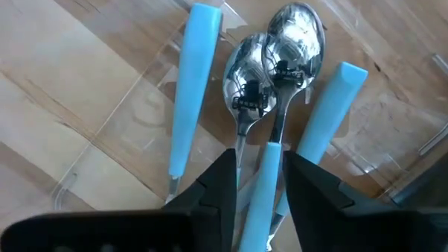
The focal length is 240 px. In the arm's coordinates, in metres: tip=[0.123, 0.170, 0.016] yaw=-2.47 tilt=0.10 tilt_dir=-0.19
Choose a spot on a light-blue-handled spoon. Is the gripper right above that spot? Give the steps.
Light-blue-handled spoon: pixel (287, 65)
Spot straight below the gripper: (265, 137)
Gap right in the image ≈ 0.008 m
Gap up in the image ≈ 0.039 m
Image right, in the arm's axes = (cos(yaw), sin(yaw)) = (cos(-2.47), sin(-2.47)) = (-0.783, -0.622)
Image up, in the arm's axes = (-sin(yaw), cos(yaw)) = (0.622, -0.783)
Move = gap right × image right + gap up × image up = 0.008 × (-0.783, -0.622) + 0.039 × (0.622, -0.783) = (0.018, -0.036) m
Goal = tip + move = (0.123, 0.170) + (0.018, -0.036) = (0.141, 0.134) m
Distance to move = √(0.018² + (-0.036)²) = 0.040 m
Lined up (within 0.02 m)? 0.040 ≥ 0.02, so no
